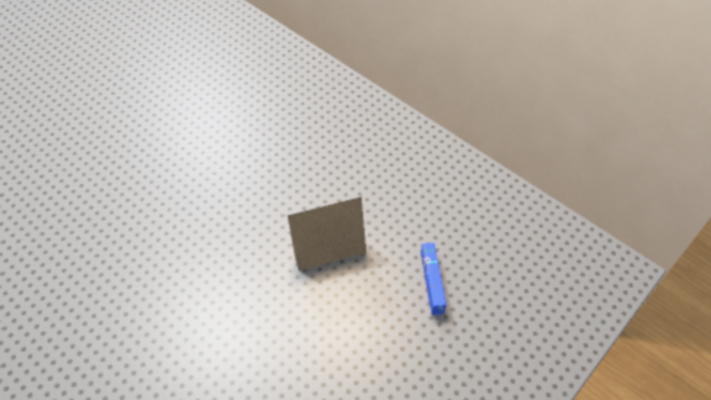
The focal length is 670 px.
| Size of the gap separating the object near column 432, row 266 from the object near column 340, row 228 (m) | 0.061 |
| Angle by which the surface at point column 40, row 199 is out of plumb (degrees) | 90 |
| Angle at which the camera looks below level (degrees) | 55 |
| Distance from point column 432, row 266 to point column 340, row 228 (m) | 0.109 |
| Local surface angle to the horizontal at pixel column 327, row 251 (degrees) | 78 |
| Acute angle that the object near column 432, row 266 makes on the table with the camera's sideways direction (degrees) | 84 |
